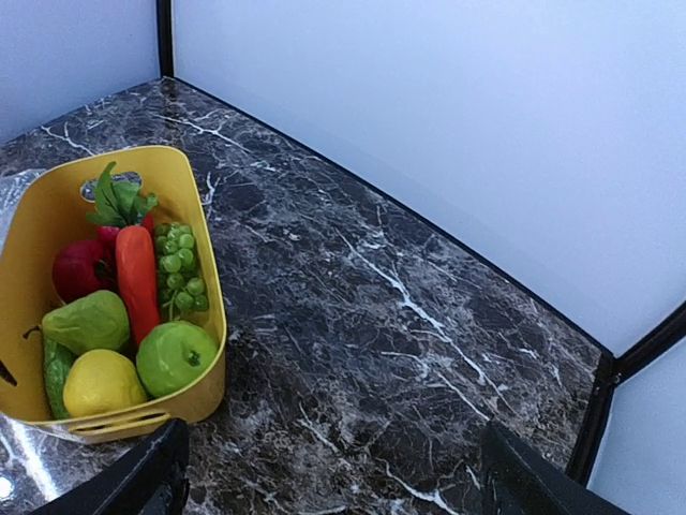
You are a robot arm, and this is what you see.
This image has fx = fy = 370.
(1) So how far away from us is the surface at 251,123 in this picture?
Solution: Roughly 674 millimetres.
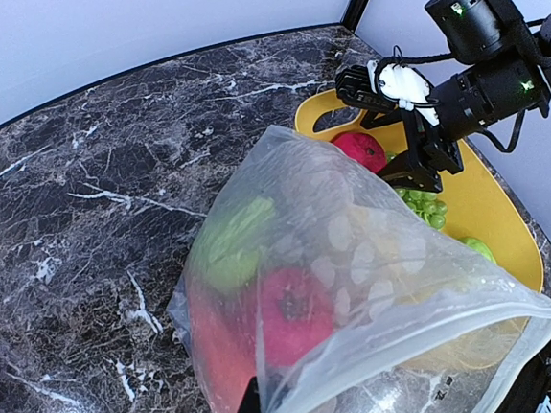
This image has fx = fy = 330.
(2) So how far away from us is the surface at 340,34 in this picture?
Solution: Roughly 646 millimetres.
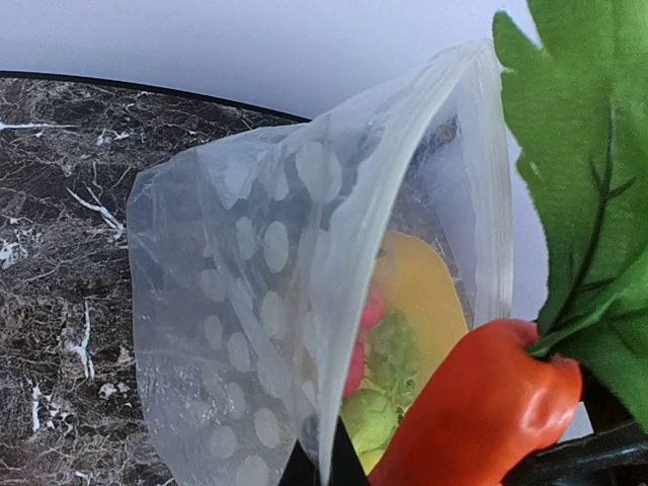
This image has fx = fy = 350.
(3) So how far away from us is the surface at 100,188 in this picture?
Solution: Roughly 320 millimetres.
